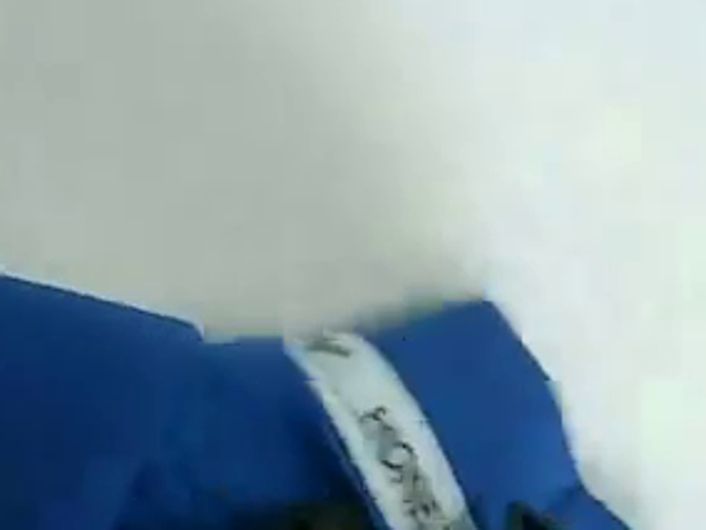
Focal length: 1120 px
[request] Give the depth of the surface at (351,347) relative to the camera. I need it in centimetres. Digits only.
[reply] 13.2
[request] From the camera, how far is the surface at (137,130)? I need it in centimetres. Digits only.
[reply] 13.9
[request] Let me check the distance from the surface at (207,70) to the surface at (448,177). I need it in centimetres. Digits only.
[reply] 3.2
